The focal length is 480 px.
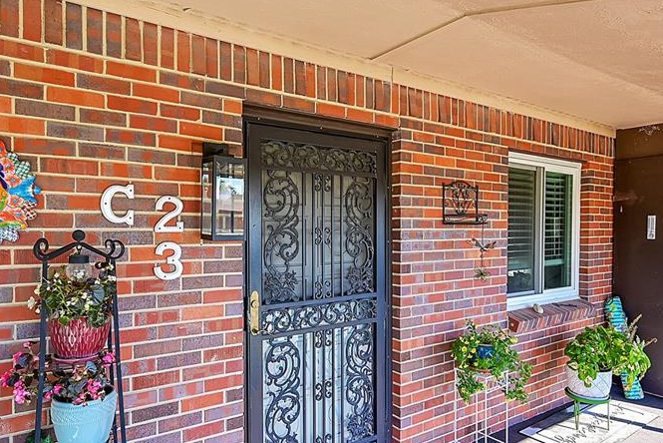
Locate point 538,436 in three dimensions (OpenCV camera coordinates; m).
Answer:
(1.54, 1.60, 3.52)

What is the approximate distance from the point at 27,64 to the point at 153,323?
1144 mm

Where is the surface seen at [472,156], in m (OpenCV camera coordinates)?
(1.00, -0.46, 3.43)

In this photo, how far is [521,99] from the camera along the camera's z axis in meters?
3.61

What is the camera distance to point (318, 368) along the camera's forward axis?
2804mm

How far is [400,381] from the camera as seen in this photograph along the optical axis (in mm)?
3016

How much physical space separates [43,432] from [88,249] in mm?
724

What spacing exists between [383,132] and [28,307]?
2.12 meters

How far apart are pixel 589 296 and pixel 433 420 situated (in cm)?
222

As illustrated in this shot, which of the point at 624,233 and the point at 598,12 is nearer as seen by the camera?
the point at 598,12

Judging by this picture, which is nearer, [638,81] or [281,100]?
[281,100]

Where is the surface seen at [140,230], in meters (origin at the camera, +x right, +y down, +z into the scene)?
(-0.83, 0.04, 2.05)

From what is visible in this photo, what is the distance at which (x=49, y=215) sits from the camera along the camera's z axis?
1.84 meters

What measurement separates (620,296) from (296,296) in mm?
3533

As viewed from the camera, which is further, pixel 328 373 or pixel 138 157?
pixel 328 373

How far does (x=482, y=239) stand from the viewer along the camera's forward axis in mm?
3503

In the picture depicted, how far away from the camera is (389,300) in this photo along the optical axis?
3053 mm

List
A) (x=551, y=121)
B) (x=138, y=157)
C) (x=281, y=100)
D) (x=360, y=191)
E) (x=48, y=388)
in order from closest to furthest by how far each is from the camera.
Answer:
(x=48, y=388)
(x=138, y=157)
(x=281, y=100)
(x=360, y=191)
(x=551, y=121)

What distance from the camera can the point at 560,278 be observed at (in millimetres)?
4406

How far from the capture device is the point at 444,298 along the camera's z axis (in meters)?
3.25

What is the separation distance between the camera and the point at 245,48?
2.38 metres

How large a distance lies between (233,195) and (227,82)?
56cm

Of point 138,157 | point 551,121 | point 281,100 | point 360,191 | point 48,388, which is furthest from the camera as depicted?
point 551,121
